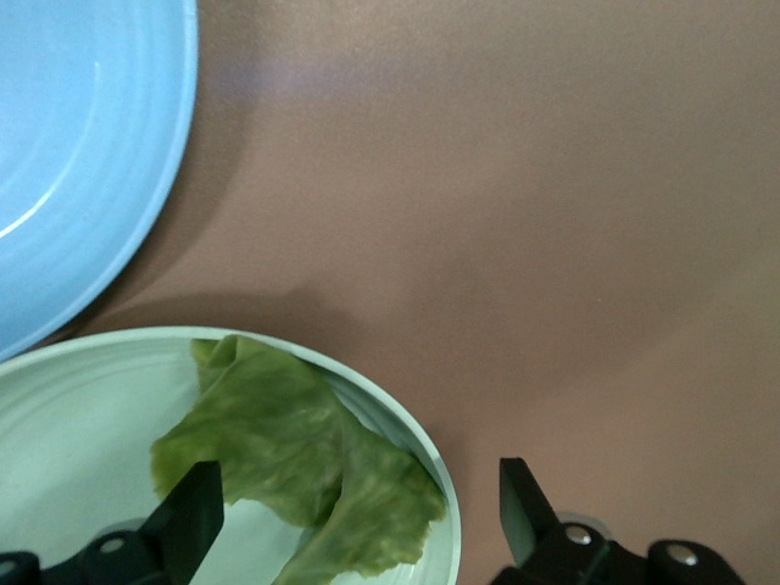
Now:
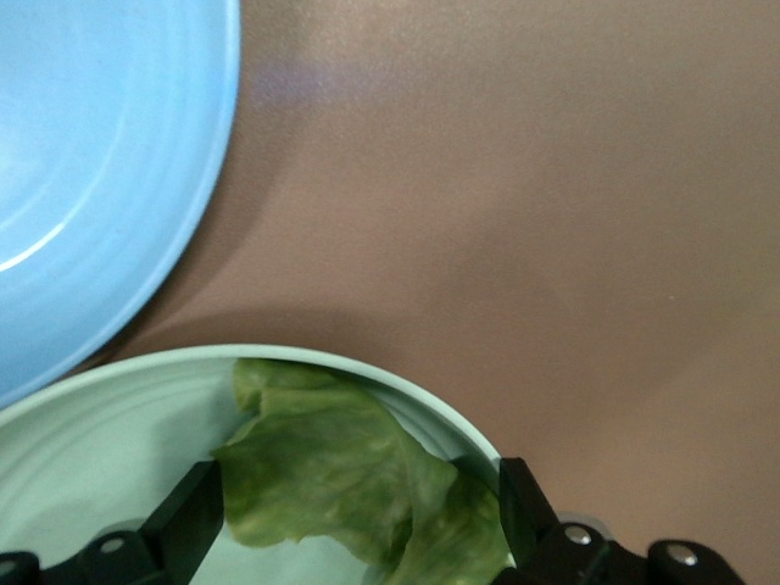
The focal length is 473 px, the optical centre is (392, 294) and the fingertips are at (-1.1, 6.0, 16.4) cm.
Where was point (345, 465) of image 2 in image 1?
[288, 435]
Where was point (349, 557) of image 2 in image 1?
[277, 520]
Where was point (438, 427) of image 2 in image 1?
[374, 407]
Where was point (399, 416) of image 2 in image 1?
[340, 395]
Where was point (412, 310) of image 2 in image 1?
[369, 301]
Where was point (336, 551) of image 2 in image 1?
[266, 514]
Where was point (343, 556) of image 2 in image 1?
[271, 519]
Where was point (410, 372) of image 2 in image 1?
[356, 358]
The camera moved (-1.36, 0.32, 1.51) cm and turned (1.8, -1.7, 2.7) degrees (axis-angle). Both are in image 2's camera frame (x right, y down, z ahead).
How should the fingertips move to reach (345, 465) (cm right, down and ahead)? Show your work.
In image 1: (288, 435)
Lens distortion: small
With the camera's turn undone = (288, 435) rotated by (-1.8, 1.7, -2.7) degrees = (309, 455)
Shift in x = 309 - 345 = -36 px
Pixels from centre = 309 - 392 = -83 px
Depth = (focal length × move right - pixels from centre × move ahead) / shift = (473 × (-1.36) - (-83) × 1.51) / (-36) = (-643.28 - (-125.33)) / (-36) = -517.95 / (-36) = 14.4 cm
Right of the camera = (x - centre x) × depth / focal length = (345 - 392) × 14.4 / 473 = -1.4 cm
Down from the camera = (y - centre y) × depth / focal length = (465 - 294) × 14.4 / 473 = 5.2 cm
Offset = (right, down, depth) - fingertips = (-1.4, 5.2, 14.4) - (-1.1, 6.0, 16.4) = (-0.3, -0.8, -2.0) cm
Between the fingers? yes
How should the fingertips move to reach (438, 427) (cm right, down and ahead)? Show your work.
In image 1: (374, 407)
Lens distortion: small
With the camera's turn undone = (374, 407) rotated by (-1.8, 1.7, -2.7) degrees = (394, 423)
Shift in x = 394 - 438 = -44 px
Pixels from centre = 394 - 392 = 2 px
Depth = (focal length × move right - pixels from centre × move ahead) / shift = (473 × (-1.36) - 2 × 1.51) / (-44) = (-643.28 - 3.02) / (-44) = -646.3 / (-44) = 14.7 cm
Right of the camera = (x - centre x) × depth / focal length = (438 - 392) × 14.7 / 473 = 1.4 cm
Down from the camera = (y - centre y) × depth / focal length = (427 - 294) × 14.7 / 473 = 4.1 cm
Offset = (right, down, depth) - fingertips = (1.4, 4.1, 14.7) - (-1.1, 6.0, 16.4) = (2.5, -1.9, -1.7) cm
Between the fingers? no
